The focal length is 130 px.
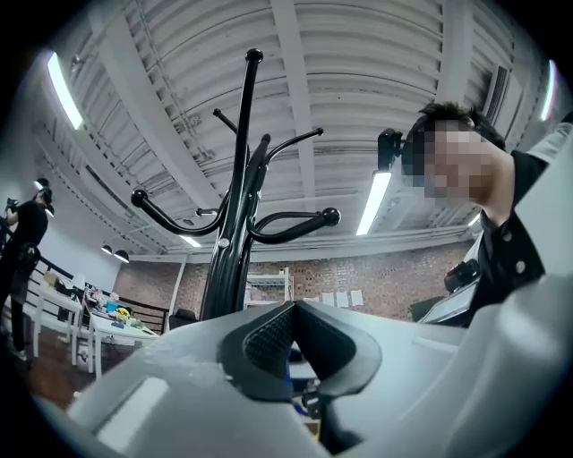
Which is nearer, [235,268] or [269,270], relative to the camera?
[235,268]

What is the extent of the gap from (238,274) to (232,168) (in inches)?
80.17

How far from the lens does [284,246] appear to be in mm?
2884

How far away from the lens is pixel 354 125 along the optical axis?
1.22 m

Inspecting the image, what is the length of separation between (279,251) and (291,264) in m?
0.41

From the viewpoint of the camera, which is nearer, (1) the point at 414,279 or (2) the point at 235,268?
(2) the point at 235,268

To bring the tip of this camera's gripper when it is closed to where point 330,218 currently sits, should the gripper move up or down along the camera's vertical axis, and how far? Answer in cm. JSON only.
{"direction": "up", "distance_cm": 6.9}

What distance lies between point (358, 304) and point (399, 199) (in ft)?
6.56

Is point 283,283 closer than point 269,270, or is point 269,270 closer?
point 283,283

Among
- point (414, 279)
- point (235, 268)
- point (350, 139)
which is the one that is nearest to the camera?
point (235, 268)

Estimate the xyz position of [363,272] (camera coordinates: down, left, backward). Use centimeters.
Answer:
(81.6, -148.5, -258.2)

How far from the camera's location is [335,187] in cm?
199.7

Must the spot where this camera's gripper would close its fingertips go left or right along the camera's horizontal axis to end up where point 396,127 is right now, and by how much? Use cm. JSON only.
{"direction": "right", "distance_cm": 125.9}

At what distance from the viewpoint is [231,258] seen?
0.449 feet

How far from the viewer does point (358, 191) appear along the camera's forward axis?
204.4 centimetres

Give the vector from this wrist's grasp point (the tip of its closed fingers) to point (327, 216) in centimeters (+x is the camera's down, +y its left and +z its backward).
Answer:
(-7.1, -2.9, -2.9)

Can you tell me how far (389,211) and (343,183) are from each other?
3.986 ft

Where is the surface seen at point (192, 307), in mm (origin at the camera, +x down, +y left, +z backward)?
(1827, 2478, -2626)

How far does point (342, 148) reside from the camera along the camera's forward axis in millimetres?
1466

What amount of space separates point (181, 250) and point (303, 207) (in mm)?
3631

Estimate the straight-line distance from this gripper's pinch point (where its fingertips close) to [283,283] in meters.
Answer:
2.65

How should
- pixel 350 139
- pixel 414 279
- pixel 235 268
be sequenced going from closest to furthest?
pixel 235 268 → pixel 350 139 → pixel 414 279

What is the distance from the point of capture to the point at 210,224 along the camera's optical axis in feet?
0.51

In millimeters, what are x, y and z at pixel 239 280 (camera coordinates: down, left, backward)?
(53, 60, -143)

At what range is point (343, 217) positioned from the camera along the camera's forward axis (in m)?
2.58

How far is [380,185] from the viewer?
121.7 cm

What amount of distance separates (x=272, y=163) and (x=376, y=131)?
1.39 meters
